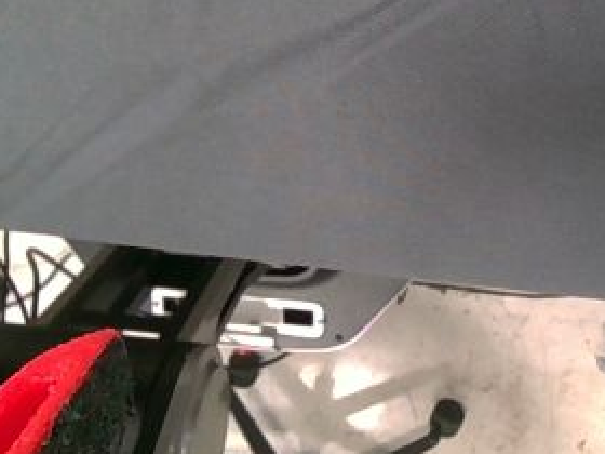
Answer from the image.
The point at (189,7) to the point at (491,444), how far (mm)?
approximately 1660 mm
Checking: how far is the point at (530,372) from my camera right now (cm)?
approximately 156.8 cm
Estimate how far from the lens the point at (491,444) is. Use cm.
approximately 172.4 cm
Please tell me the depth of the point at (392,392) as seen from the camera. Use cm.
approximately 167.8 cm
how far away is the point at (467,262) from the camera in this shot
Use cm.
approximately 23.1 cm
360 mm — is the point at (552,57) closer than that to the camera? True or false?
true
